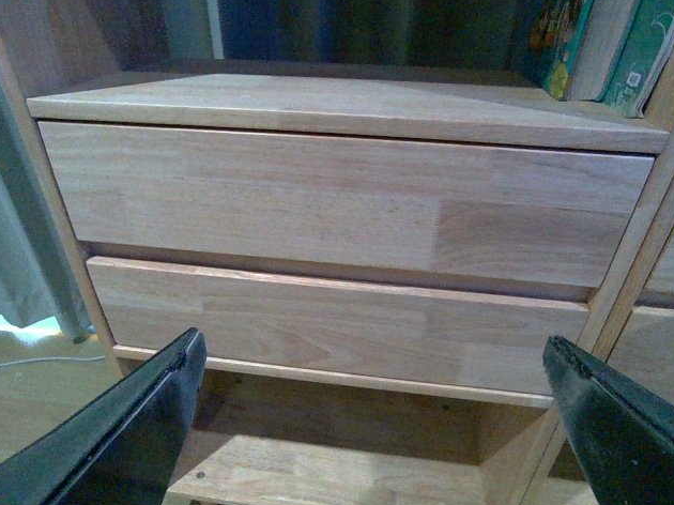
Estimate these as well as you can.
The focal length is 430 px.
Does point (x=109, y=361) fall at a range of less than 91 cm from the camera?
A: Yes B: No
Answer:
A: Yes
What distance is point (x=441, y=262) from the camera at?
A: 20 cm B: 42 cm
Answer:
B: 42 cm
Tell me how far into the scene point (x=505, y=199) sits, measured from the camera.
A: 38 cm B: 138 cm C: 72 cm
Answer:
A: 38 cm
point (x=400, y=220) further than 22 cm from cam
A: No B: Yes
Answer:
B: Yes
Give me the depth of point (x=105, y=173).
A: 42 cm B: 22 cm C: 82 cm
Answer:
A: 42 cm
